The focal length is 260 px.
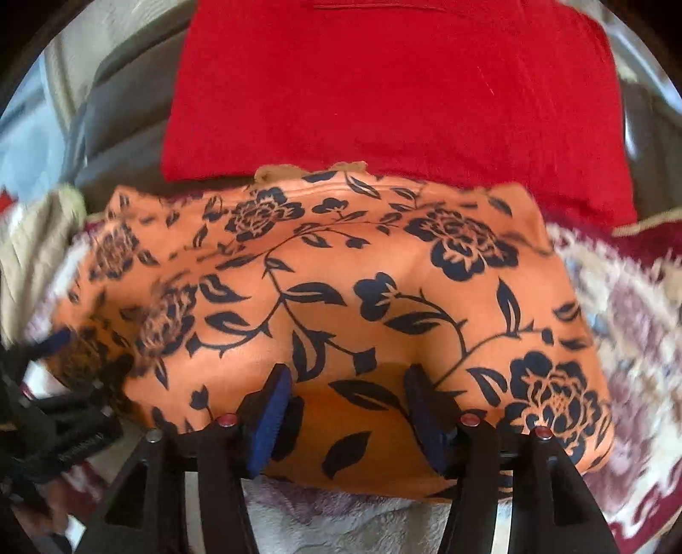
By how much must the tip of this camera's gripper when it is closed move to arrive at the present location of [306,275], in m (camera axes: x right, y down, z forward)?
(-0.022, -0.049, 0.010)

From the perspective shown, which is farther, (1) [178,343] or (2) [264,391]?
(1) [178,343]

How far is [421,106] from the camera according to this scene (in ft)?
0.85

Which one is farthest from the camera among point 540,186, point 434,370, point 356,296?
point 540,186

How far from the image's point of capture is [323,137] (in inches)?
11.68

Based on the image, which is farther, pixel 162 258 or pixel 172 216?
pixel 172 216

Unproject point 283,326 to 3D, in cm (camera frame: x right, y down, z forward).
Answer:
(-3.0, 1.3, 12.5)

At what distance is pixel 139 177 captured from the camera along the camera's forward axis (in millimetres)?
331

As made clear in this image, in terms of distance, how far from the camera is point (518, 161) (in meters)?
0.26

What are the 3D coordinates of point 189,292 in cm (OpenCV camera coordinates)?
(-9.6, -0.4, 14.2)

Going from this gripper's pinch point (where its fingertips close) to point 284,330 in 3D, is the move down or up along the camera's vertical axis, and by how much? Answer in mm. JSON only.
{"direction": "up", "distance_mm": 22}

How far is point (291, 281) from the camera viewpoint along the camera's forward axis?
5.42 inches

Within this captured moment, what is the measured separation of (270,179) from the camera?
0.25 meters

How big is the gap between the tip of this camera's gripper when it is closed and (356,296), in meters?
0.04

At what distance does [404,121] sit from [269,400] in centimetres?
33.8

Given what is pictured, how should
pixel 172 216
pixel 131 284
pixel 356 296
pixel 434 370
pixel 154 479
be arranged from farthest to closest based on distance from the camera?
pixel 172 216 > pixel 131 284 > pixel 356 296 > pixel 434 370 > pixel 154 479

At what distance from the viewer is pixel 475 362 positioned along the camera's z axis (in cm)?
10.9

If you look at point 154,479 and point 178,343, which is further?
point 178,343

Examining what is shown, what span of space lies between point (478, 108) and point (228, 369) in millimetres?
391

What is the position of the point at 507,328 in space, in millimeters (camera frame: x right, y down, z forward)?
(84, 15, 117)

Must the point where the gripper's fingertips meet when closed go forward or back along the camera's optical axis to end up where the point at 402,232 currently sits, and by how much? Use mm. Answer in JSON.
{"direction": "forward", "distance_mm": 25}

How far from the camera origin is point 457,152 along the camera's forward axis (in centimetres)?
27.5

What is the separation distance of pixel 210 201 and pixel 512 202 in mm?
289

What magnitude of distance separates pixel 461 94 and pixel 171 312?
397mm

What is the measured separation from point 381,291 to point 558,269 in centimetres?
13.3

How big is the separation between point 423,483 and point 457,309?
8.4 cm

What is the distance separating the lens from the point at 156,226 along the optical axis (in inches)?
8.38
